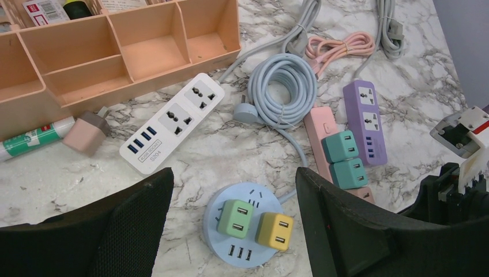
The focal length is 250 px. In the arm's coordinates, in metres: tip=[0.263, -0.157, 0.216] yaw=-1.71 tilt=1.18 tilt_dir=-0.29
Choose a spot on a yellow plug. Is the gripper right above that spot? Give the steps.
Yellow plug: at (275, 225)
Where the gripper would land: (187, 195)
Error right in the image ≈ 0.094 m
Error up in the image ≈ -0.037 m
Image right, in the arm's axes = (cos(yaw), sin(yaw)) = (cos(-1.71), sin(-1.71)) = (-0.139, -0.990)
Image up, in the arm's axes = (-sin(yaw), cos(yaw)) = (0.990, -0.139)
Move = error right * image right + error up * image up = 0.094 * (-0.139, -0.990) + (-0.037) * (0.990, -0.139) = (-0.050, -0.088) m
New position = tip + move = (0.263, -0.157) + (-0.050, -0.088) = (0.213, -0.245) m
Distance to move = sqrt((-0.050)^2 + (-0.088)^2) = 0.101 m
Lined up (within 0.02 m)? 0.101 >= 0.02, so no
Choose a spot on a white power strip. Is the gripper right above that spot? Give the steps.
White power strip: at (148, 147)
Where the gripper would land: (187, 195)
Error right in the image ≈ -0.054 m
Error up in the image ≈ 0.054 m
Image right, in the arm's axes = (cos(yaw), sin(yaw)) = (cos(-1.71), sin(-1.71)) = (-0.139, -0.990)
Image up, in the arm's axes = (-sin(yaw), cos(yaw)) = (0.990, -0.139)
Move = error right * image right + error up * image up = -0.054 * (-0.139, -0.990) + 0.054 * (0.990, -0.139) = (0.061, 0.046) m
New position = tip + move = (0.263, -0.157) + (0.061, 0.046) = (0.324, -0.111) m
Distance to move = sqrt(0.061^2 + 0.046^2) = 0.076 m
Lined up (within 0.02 m)? 0.076 >= 0.02, so no
